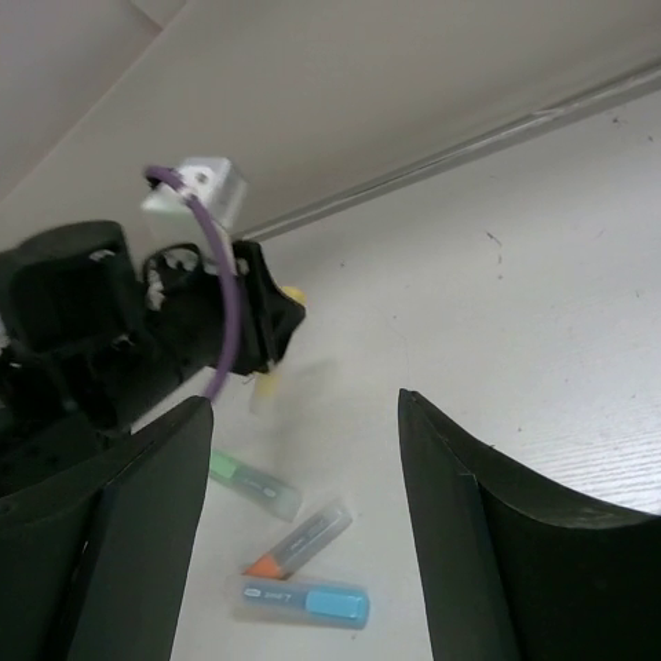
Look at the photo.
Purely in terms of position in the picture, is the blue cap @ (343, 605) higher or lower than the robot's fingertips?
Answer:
The blue cap @ (343, 605) is lower in the picture.
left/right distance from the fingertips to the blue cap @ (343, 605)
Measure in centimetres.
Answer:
2.0 centimetres to the right, approximately.
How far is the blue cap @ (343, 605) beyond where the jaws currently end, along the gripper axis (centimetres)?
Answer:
About 2.4 centimetres.
